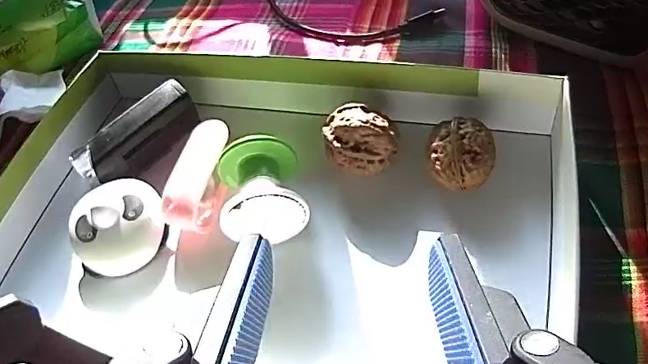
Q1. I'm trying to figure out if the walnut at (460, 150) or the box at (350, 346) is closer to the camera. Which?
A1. Should be the box.

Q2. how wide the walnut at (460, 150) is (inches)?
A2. 1.0 inches or so.

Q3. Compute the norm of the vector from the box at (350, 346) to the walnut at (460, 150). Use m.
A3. 0.084 metres or so.

